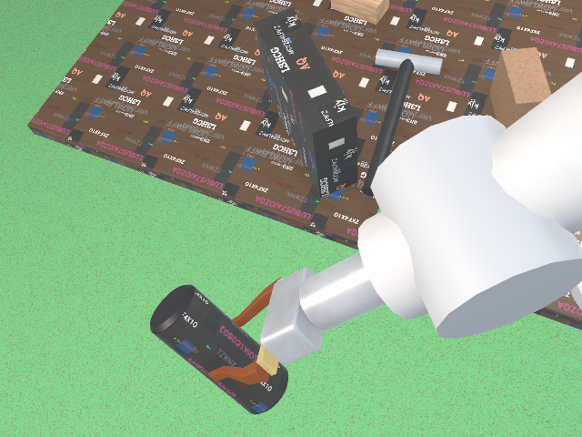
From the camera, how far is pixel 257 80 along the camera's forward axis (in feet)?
3.505

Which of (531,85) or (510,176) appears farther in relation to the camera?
(531,85)

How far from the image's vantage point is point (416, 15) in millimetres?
1103

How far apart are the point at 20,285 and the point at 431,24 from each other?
1.381 meters

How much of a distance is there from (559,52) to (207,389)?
1.139 metres

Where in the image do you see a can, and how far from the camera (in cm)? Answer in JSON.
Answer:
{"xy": [215, 346], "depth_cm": 52.0}

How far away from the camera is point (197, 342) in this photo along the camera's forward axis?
0.515m

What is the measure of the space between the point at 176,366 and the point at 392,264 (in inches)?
51.92

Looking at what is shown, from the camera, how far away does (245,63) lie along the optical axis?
1.091 metres

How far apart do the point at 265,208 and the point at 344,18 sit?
16.44 inches

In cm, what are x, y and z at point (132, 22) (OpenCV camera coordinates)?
(-30.7, -37.9, 117.3)

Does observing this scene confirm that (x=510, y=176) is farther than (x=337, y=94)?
No

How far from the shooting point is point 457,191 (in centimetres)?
38.5

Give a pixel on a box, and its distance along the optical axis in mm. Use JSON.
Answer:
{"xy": [308, 102], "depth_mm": 819}

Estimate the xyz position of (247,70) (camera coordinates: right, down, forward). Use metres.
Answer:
(-0.077, -0.264, 1.082)

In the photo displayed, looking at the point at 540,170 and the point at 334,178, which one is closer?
the point at 540,170

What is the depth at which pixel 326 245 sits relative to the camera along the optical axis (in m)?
1.753

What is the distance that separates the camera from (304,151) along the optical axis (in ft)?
3.008

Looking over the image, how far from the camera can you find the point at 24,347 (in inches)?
66.94

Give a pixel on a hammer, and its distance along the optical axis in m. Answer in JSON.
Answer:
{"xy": [396, 102], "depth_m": 0.981}
